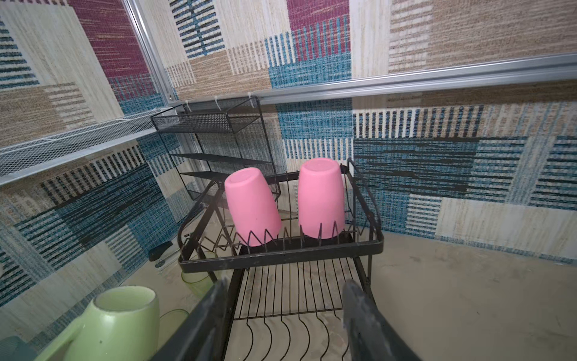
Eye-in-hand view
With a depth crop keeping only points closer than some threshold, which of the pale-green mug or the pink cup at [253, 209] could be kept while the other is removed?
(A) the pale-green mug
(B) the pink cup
A
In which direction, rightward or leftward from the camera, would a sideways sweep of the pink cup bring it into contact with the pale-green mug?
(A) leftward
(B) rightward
A
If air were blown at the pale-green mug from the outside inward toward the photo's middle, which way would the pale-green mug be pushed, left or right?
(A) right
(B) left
A
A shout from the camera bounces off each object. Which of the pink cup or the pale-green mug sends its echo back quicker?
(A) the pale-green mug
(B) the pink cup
A
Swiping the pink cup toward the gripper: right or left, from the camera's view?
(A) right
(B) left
A
